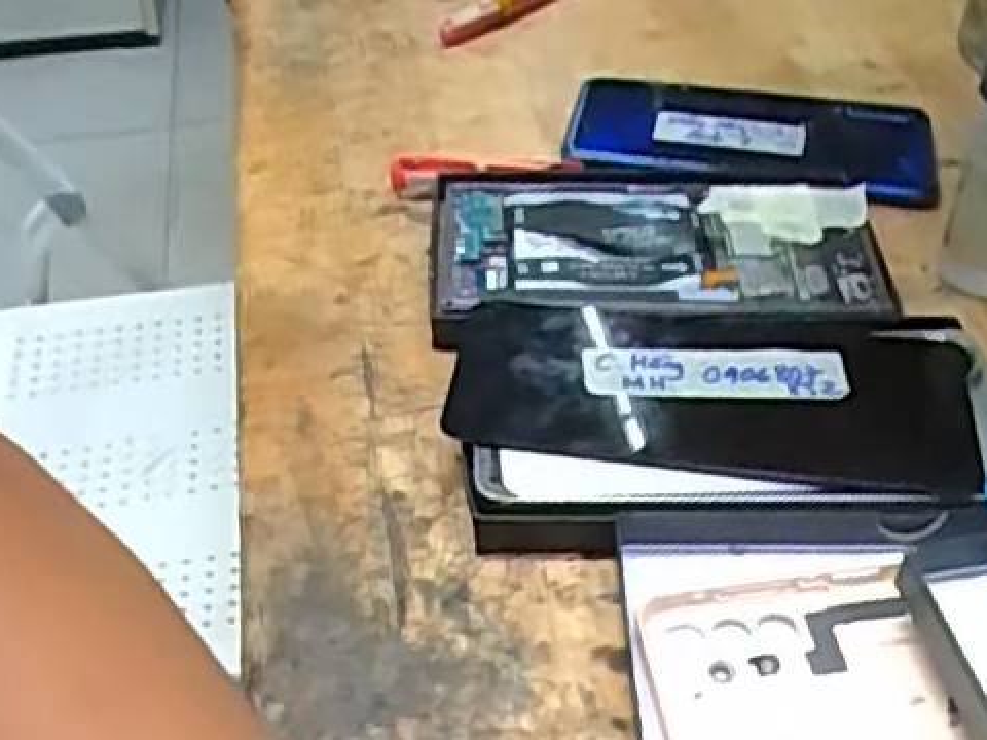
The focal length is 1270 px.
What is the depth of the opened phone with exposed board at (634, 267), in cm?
48.3
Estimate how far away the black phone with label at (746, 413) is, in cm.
41.5
